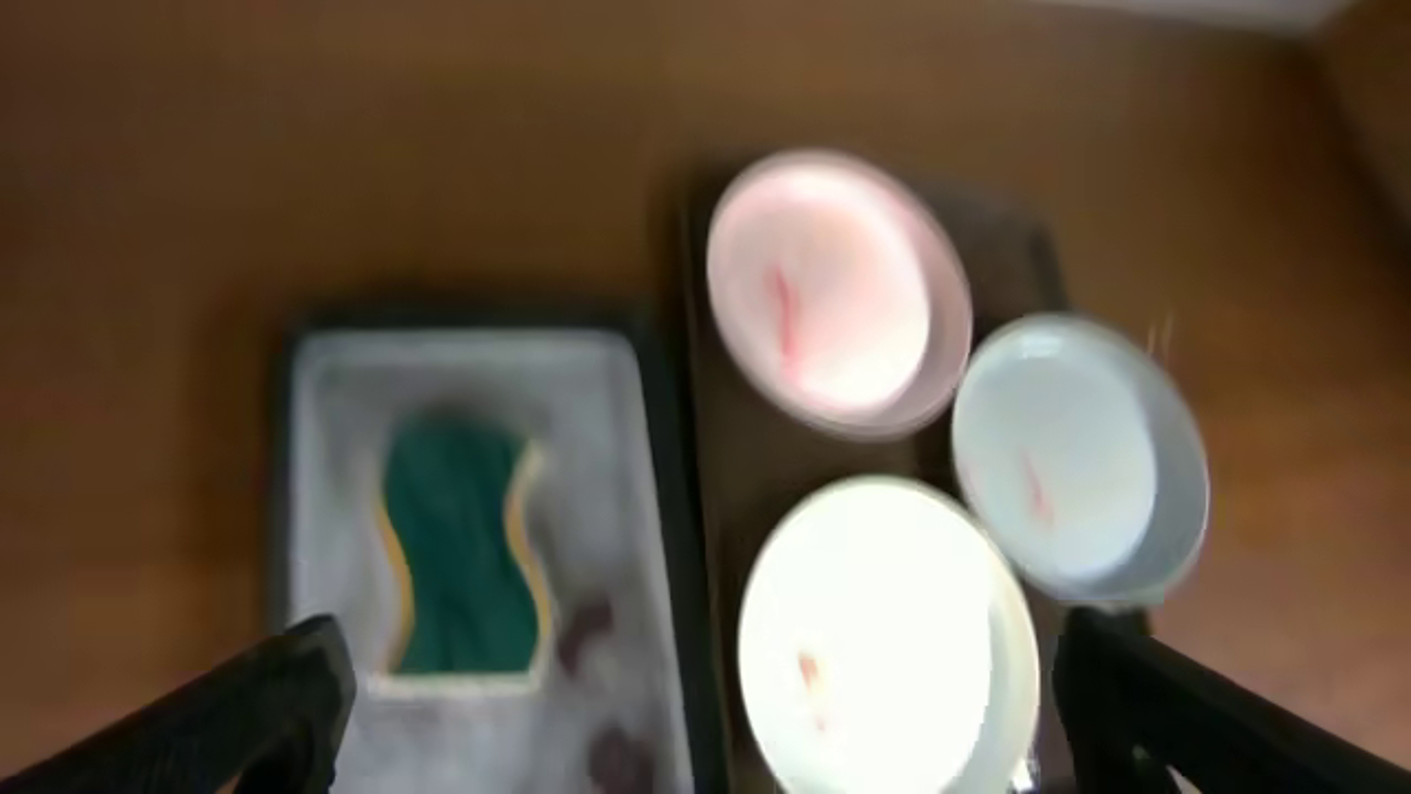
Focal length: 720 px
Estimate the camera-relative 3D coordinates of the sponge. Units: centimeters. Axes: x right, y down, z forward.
-11.5, 9.2, 34.8

